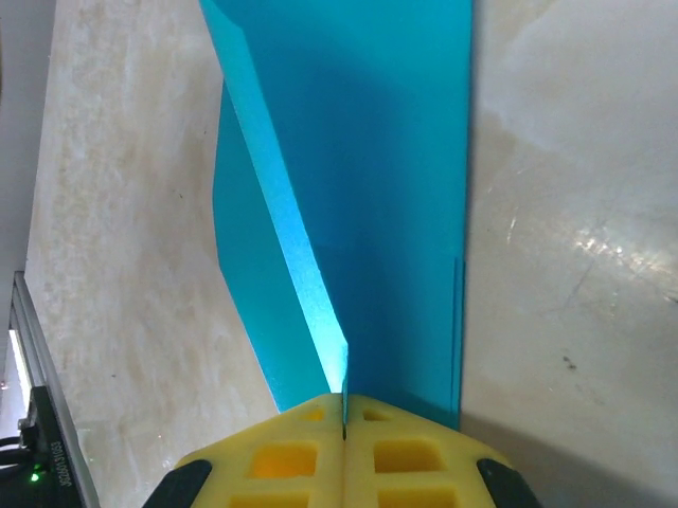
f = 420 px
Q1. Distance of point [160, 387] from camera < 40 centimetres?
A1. Yes.

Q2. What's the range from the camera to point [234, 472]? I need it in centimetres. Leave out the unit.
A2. 6.1

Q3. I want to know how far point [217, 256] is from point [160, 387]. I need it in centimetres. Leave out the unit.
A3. 7.5

